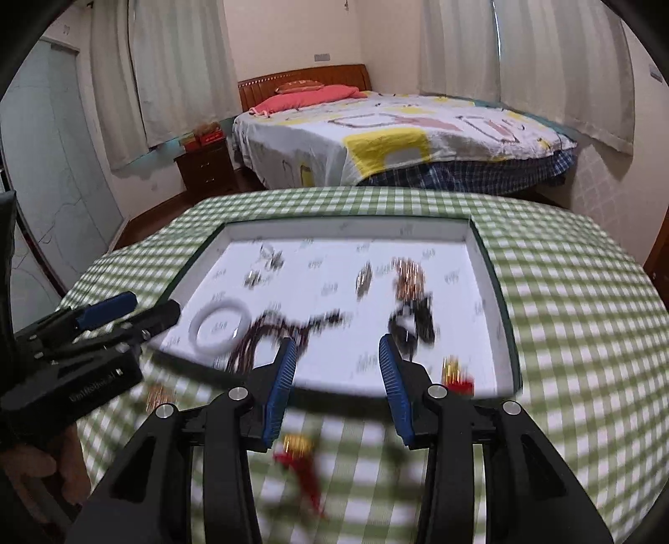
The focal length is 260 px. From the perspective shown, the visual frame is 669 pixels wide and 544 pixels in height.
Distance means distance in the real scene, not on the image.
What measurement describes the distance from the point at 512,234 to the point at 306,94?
207.6 cm

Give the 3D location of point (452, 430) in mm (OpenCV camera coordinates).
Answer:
(32, 43, 58)

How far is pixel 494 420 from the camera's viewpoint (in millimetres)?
63

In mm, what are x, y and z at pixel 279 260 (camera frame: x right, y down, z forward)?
(-71, -24, 306)

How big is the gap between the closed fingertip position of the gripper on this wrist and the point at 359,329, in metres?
0.091

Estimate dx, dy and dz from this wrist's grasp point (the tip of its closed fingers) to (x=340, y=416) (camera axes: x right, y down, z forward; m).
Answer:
(0.001, 0.060, 0.035)

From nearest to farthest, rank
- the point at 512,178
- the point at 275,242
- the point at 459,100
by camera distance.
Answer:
the point at 275,242 → the point at 512,178 → the point at 459,100

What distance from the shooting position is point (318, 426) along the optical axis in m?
0.160

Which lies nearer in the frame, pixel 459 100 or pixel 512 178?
pixel 512 178

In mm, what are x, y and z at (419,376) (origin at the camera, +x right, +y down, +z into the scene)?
(30, 36, 87)

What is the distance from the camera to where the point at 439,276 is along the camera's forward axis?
0.250 meters

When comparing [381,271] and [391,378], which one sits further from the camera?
[381,271]

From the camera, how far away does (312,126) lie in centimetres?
64.7

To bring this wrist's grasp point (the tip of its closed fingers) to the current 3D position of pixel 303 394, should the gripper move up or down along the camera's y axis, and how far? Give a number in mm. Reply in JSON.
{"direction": "down", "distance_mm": 45}

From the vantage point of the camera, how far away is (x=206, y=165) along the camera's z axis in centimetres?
177.6

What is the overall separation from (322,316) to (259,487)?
15.7 centimetres

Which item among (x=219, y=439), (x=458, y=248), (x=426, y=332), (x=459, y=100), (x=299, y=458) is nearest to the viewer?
(x=219, y=439)

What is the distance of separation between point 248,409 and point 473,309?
8.27 inches

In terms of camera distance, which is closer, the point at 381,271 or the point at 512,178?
the point at 381,271

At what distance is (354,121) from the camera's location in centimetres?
64.6

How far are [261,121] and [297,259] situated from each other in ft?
4.627

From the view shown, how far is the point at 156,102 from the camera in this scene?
1370 mm

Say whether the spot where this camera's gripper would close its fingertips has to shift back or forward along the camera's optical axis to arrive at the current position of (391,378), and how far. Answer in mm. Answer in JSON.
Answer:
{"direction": "back", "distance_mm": 34}

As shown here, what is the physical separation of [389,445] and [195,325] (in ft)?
0.700

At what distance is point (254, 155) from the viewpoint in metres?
1.347

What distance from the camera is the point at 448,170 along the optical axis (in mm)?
575

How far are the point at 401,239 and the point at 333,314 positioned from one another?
133 mm
